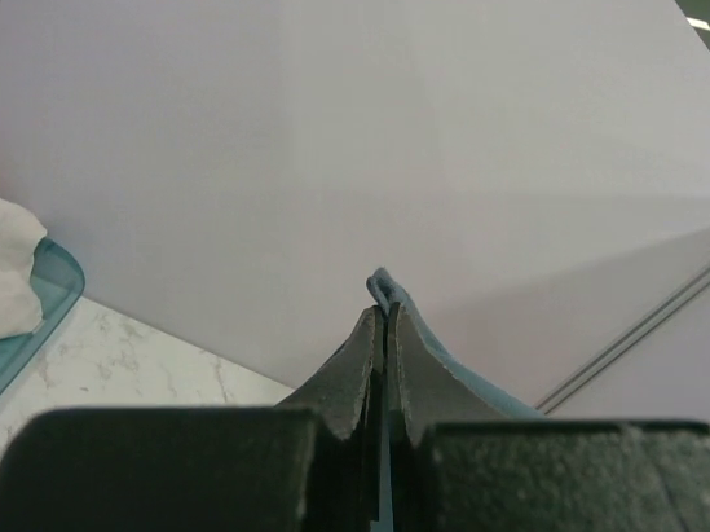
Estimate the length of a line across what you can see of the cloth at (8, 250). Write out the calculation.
Real span ≈ 18.4 cm
Endpoints: (8, 202), (8, 335)
Span in the image = 335 − 202 = 133 px
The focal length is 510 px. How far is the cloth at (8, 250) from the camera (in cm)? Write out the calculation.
Distance from the camera = focal length × real span ÷ span in the image = 510 × 18.4 ÷ 133 = 70.6 cm
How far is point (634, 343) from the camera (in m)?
1.090
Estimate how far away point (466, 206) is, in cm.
85.5
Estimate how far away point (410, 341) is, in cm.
11.2
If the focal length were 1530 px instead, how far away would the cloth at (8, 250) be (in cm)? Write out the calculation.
Distance from the camera = focal length × real span ÷ span in the image = 1530 × 18.4 ÷ 133 = 211.7 cm
